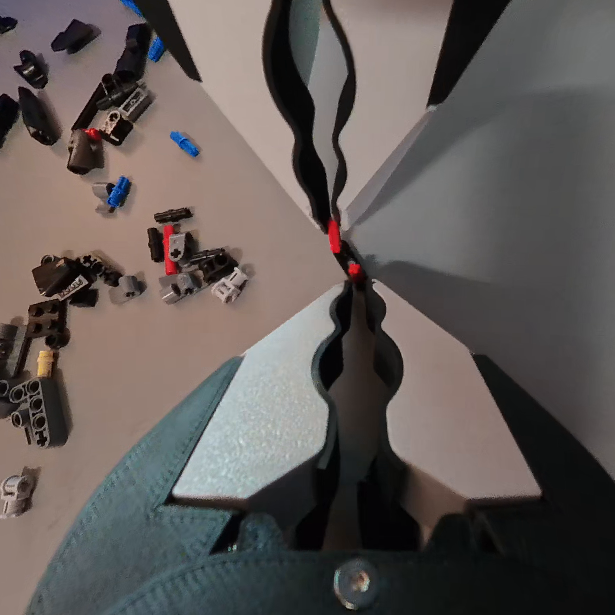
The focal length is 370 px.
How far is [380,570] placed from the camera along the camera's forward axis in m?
0.048

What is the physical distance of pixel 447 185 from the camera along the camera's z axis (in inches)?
6.10

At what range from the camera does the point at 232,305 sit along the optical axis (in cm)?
17.0

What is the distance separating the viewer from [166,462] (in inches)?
2.85

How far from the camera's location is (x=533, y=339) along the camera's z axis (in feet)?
0.422

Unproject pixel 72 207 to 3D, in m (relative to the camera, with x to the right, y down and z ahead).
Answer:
(-0.116, -0.050, 0.212)

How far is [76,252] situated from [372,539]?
18.8cm

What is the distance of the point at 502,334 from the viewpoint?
0.434 feet

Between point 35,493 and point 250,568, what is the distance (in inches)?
6.58

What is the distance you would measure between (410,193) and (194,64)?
0.095m

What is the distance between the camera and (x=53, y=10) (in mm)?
259

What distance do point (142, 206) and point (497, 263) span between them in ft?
0.551

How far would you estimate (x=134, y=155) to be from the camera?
209 millimetres

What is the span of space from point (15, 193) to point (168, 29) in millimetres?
179

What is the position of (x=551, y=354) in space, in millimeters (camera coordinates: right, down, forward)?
(91, 17, 125)

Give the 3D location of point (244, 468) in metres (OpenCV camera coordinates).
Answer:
(-0.011, 0.029, 0.069)

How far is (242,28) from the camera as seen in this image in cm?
8.8
